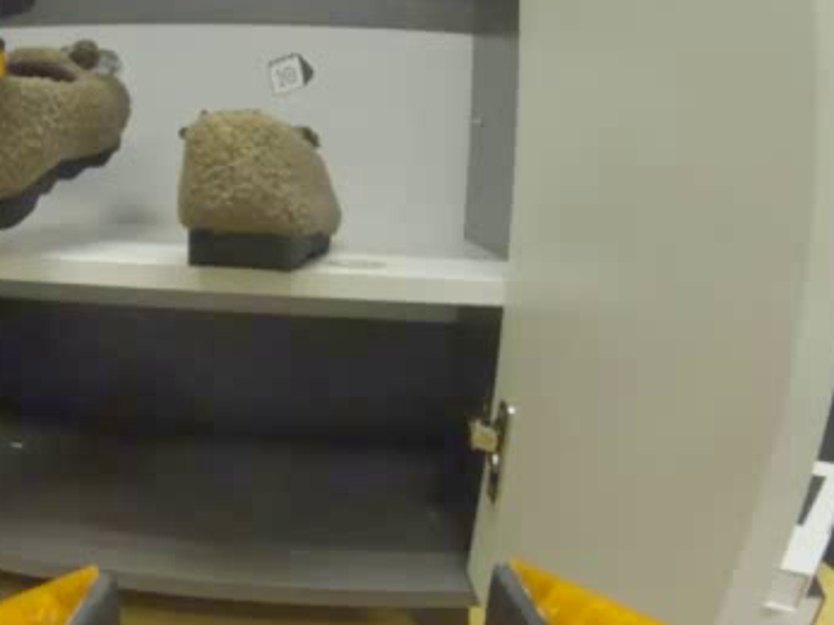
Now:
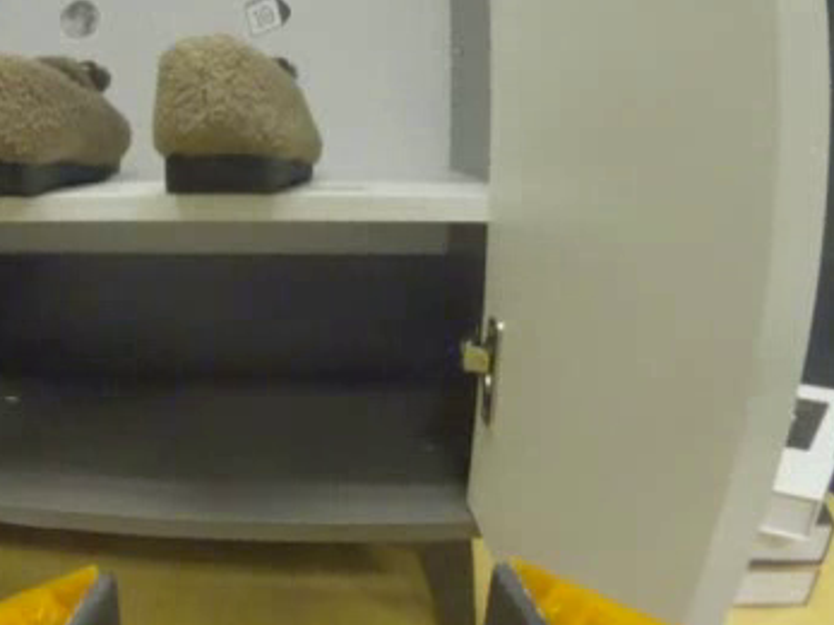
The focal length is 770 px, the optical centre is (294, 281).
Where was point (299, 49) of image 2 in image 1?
[319, 113]
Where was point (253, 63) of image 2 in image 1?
[281, 139]
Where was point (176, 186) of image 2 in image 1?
[197, 258]
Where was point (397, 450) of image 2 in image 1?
[399, 517]
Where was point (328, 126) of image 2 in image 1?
[345, 196]
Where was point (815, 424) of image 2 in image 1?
[813, 497]
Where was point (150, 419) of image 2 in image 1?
[154, 474]
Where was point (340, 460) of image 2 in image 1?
[341, 524]
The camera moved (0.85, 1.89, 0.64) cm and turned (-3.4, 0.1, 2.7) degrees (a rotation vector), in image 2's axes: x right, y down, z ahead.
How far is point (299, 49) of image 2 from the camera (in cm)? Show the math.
Same point in image 1: (319, 113)
Lens distortion: too large to triangulate
Depth by eye ≈ 64.0 cm
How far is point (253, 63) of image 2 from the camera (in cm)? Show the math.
Same point in image 1: (281, 139)
Lens distortion: too large to triangulate
Depth by eye ≈ 36.0 cm
